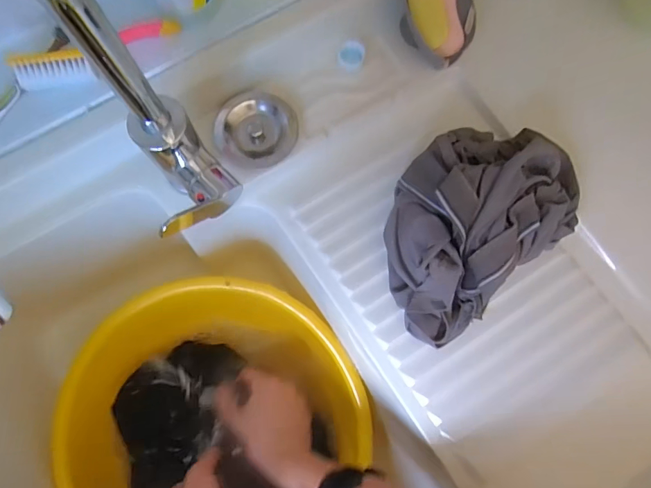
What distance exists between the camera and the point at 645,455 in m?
0.41

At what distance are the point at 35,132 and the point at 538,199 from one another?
46.0cm

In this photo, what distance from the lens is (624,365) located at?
1.408 ft

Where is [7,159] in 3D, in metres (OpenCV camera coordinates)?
(-0.293, -0.077, 0.390)

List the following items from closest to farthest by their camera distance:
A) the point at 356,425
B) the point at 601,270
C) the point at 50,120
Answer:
the point at 50,120 → the point at 601,270 → the point at 356,425

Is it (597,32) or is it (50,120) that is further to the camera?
(597,32)

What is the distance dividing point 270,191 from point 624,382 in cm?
39.5

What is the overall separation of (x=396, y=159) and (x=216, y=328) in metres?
0.32

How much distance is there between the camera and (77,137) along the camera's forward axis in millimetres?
416

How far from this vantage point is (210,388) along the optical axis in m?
0.53

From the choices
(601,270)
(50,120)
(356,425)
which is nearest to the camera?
(50,120)

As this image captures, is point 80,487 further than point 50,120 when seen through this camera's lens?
Yes

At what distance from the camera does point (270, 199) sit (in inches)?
18.21

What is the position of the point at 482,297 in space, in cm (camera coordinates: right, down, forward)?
(14.9, 5.1, 42.0)

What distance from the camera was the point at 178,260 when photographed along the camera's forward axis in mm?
604

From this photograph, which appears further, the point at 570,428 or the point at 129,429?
the point at 129,429

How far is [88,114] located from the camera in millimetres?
409

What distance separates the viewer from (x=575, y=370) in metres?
0.43

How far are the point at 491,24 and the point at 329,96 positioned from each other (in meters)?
0.23

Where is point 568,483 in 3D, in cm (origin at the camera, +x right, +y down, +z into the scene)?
(22.3, 22.1, 40.3)

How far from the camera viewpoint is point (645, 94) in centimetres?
53.2

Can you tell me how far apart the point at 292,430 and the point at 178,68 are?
387 millimetres

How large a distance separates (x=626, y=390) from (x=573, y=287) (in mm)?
107
